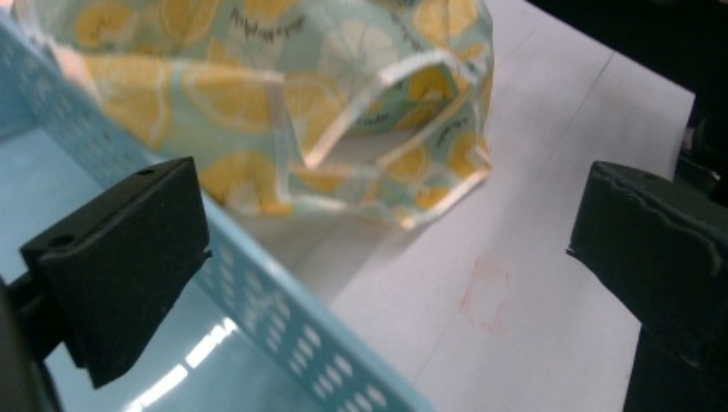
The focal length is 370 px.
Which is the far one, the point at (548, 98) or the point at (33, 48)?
the point at (548, 98)

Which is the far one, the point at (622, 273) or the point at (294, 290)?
the point at (294, 290)

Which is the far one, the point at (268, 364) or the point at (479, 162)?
the point at (479, 162)

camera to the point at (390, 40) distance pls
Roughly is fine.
approx. 191 millimeters

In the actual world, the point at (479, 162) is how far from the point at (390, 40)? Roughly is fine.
approx. 138 millimeters

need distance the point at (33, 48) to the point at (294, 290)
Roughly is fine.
approx. 154 millimeters

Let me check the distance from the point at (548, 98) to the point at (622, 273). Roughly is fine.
approx. 353 millimeters

